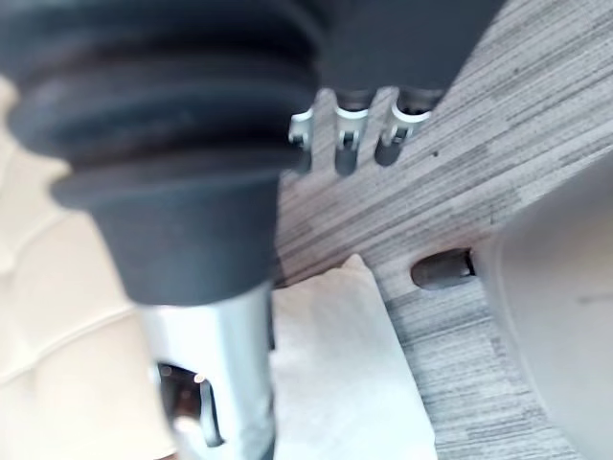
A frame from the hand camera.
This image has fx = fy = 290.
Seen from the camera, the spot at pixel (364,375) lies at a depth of 44.0 centimetres.
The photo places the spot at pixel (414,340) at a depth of 56.2 centimetres.
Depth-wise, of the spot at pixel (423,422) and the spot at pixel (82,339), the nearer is the spot at pixel (82,339).
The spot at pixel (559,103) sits 48.0 centimetres from the camera.
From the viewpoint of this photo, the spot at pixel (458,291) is 53.4 centimetres away.
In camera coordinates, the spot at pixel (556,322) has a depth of 17.7 centimetres.
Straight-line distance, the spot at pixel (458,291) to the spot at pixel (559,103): 36.2 centimetres.
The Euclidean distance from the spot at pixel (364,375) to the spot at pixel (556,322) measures 31.1 centimetres.
